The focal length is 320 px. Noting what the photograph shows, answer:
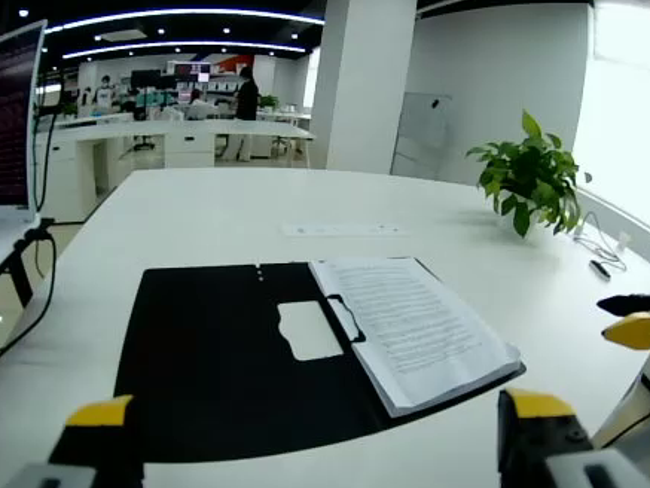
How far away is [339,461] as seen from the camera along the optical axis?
0.221m

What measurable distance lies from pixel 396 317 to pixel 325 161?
2.704 m

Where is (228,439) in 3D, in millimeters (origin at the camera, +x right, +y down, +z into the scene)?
(-84, 170, 225)

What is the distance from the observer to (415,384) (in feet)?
0.980

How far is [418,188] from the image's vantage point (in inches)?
47.41

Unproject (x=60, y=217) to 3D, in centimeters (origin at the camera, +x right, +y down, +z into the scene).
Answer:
(-220.3, -24.6, 191.4)

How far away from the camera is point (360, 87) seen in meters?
2.691

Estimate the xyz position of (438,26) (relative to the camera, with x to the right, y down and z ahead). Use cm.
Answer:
(145.3, -280.4, 310.9)

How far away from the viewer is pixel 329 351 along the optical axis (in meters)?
0.345

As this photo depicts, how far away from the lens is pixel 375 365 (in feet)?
1.058

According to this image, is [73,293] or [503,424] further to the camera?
[73,293]

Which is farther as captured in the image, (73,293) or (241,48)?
(241,48)

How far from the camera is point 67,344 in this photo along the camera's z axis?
0.879 feet

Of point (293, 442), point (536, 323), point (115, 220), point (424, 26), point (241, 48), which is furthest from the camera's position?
point (241, 48)

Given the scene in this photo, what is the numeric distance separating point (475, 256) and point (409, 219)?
0.709ft

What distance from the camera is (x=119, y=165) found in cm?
309.9

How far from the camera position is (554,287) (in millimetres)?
574

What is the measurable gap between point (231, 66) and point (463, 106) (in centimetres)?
529.2

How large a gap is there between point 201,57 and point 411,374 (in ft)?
24.365

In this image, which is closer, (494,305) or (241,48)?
(494,305)

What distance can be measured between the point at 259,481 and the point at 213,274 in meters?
0.324

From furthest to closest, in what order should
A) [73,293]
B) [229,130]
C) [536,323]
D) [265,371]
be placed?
[229,130] > [536,323] > [73,293] > [265,371]

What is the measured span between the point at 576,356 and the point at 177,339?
58.9 centimetres
